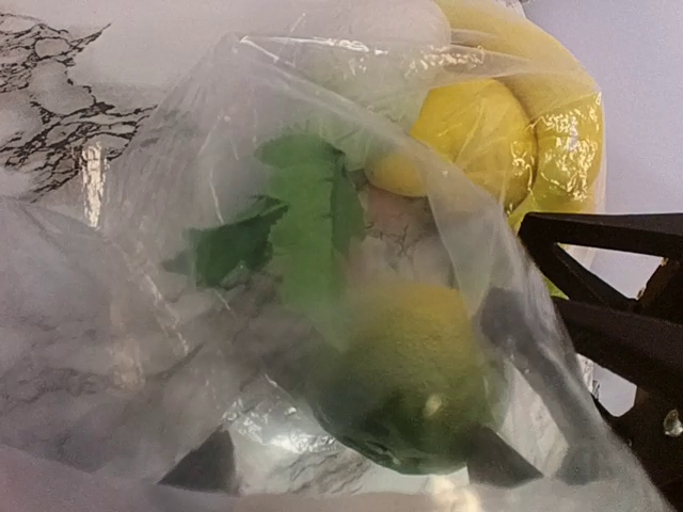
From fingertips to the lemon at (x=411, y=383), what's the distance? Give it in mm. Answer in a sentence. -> I estimate 27 mm.
